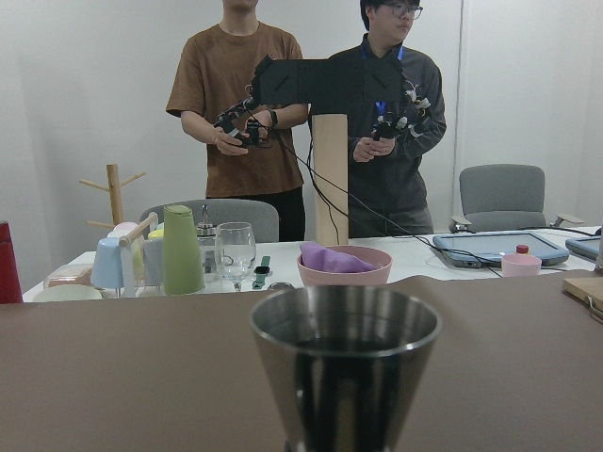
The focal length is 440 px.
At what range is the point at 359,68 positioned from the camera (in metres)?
1.23

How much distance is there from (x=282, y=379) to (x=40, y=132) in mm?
2686

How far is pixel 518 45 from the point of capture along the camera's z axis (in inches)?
100.87

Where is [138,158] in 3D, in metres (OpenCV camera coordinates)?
(-0.930, -0.399, 2.498)

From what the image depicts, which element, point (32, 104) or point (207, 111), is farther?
point (32, 104)

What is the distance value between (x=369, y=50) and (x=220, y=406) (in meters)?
1.62

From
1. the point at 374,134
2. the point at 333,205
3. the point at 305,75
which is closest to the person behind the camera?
the point at 305,75

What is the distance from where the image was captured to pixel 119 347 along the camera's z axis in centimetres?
54.9

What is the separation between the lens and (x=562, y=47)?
2.59 m

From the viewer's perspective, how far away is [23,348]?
1.815 ft

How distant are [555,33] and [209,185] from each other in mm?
2275

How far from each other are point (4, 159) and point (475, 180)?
2548 mm

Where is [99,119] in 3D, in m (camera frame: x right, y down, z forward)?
(-1.122, -0.607, 2.423)

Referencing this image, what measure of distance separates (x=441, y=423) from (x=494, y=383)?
0.09 m

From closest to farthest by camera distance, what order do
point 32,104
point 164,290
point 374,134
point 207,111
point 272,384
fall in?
point 272,384, point 164,290, point 374,134, point 207,111, point 32,104

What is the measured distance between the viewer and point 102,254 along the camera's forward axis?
0.82m

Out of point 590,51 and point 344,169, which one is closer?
point 344,169

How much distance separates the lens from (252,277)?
42.49 inches

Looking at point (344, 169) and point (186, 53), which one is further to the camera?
point (186, 53)

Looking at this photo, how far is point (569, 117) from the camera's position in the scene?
268.9 cm

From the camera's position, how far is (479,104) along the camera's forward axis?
2.61m

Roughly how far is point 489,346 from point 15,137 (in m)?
2.65

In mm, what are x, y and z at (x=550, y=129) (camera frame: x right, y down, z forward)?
(1532, -612, 2696)
